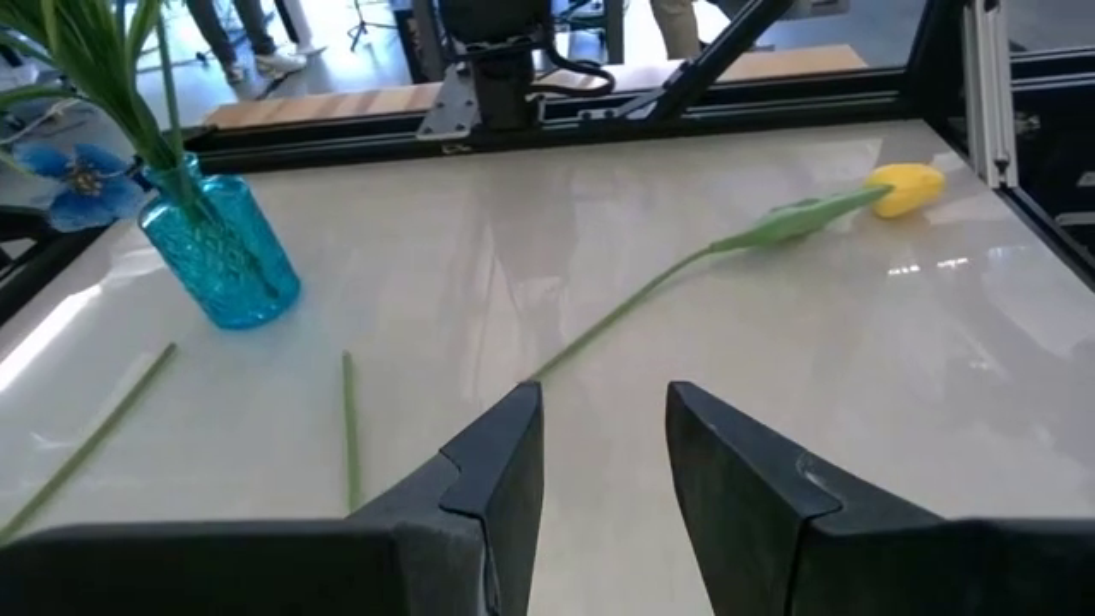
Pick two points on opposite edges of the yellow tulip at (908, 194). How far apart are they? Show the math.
Real size ≈ 3.3 cm
Endpoints: (899, 164), (913, 211)
Size in pixels = √((913 − 899)² + (211 − 164)²) = 49 px
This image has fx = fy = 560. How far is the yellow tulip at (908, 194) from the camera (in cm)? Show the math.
Distance from the camera = focal length × real size / size in pixels = 560 × 3.3 / 49 = 37.7 cm
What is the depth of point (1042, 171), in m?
0.488
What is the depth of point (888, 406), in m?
0.273
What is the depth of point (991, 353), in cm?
28.8
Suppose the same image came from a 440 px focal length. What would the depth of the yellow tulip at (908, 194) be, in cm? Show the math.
Distance from the camera = focal length × real size / size in pixels = 440 × 3.3 / 49 = 29.6 cm
